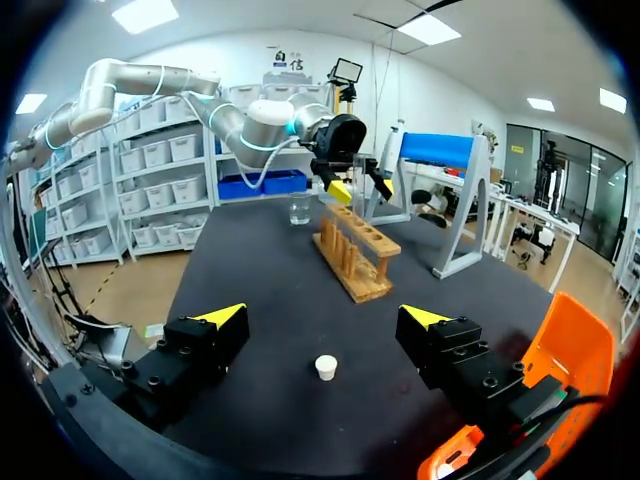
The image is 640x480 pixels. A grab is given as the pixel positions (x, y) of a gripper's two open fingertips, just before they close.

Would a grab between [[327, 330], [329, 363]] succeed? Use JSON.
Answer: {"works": false, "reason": "finger_hits_object"}

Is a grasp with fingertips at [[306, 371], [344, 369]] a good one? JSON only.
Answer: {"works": true}

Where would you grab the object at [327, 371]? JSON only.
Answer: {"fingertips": [[306, 372], [344, 371]]}

